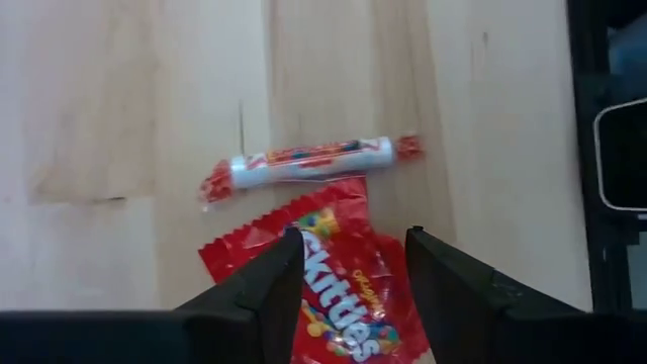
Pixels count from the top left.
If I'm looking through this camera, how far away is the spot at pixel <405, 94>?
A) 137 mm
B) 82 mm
A
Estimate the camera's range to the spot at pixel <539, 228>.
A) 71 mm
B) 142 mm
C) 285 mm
B
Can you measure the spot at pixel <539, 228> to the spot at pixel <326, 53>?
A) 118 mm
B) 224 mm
A
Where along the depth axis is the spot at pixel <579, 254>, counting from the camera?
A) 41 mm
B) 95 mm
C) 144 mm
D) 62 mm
C
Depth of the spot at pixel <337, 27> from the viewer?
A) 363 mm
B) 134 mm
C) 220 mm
B
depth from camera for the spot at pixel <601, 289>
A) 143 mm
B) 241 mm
A
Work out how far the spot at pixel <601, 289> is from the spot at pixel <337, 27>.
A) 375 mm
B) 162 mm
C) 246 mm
B
